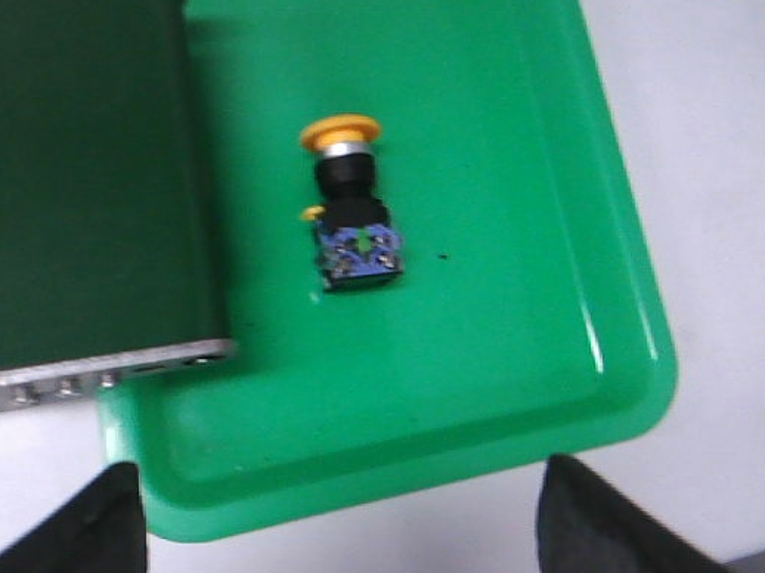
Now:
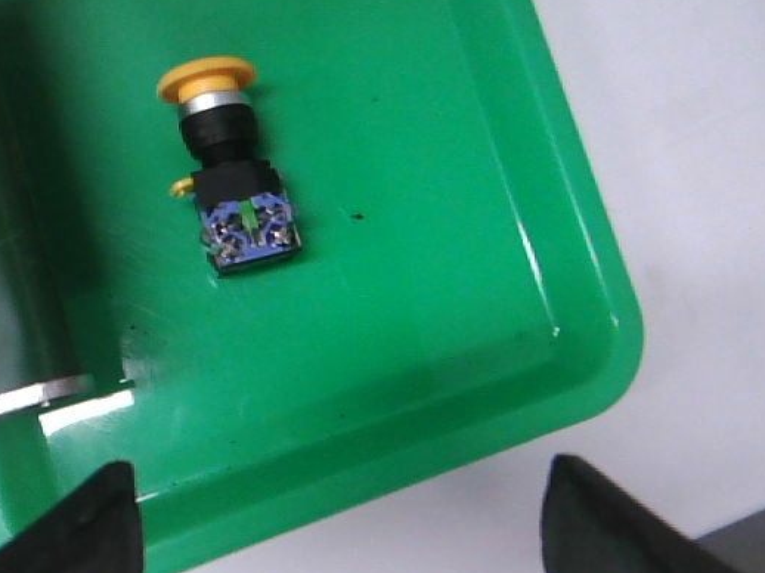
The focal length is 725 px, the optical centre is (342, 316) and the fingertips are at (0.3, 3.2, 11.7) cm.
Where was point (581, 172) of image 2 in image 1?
[635, 235]
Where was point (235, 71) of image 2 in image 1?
[365, 127]
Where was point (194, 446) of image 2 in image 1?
[287, 428]
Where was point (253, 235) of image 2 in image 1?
[364, 257]
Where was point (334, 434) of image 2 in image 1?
[403, 433]
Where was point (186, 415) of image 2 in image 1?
[284, 401]
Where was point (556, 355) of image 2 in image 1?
[599, 388]
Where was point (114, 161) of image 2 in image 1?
[255, 191]
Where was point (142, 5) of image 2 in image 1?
[292, 75]
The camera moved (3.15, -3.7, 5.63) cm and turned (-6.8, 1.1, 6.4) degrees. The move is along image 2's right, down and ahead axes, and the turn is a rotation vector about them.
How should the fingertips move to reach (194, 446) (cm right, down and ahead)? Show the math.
Match in image 1: (287, 428)
Lens distortion: small
Without the rotation = (287, 428) rotated by (6.8, -1.1, -6.4) degrees = (282, 347)
Parallax in y = 347 - 446 = -99 px
Pixels from centre = 347 - 316 = 31 px
Depth = (focal length * move down - pixels from centre * move ahead) / parallax = (725 * (-3.7) - 31 * 5.63) / (-99) = (-2682.5 - 174.53) / (-99) = -2857.03 / (-99) = 28.9 cm
Right of the camera = (x - centre x) * depth / focal length = (194 - 342) * 28.9 / 725 = -5.9 cm
Down from the camera = (y - centre y) * depth / focal length = (446 - 316) * 28.9 / 725 = 5.2 cm
From the fingertips = (right, down, depth) - fingertips = (-5.9, 5.2, 28.9) - (0.3, 3.2, 11.7) = (-6.2, 2.0, 17.2) cm
Between the fingers? no
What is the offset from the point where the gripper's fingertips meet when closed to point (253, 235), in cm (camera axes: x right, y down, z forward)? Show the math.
Match in image 1: (364, 257)
Lens distortion: small
Without the rotation = (364, 257) rotated by (6.8, -1.1, -6.4) degrees = (339, 168)
Parallax in x = 339 - 253 = 86 px
Pixels from centre = 339 - 342 = -3 px
Depth = (focal length * move right - pixels from centre * move ahead) / parallax = (725 * 3.15 - (-3) * 5.63) / 86 = (2283.75 - (-16.89)) / 86 = 2300.64 / 86 = 26.8 cm
Right of the camera = (x - centre x) * depth / focal length = (253 - 342) * 26.8 / 725 = -3.3 cm
Down from the camera = (y - centre y) * depth / focal length = (235 - 316) * 26.8 / 725 = -3.0 cm
From the fingertips = (right, down, depth) - fingertips = (-3.3, -3.0, 26.8) - (0.3, 3.2, 11.7) = (-3.6, -6.2, 15.1) cm
Between the fingers? no
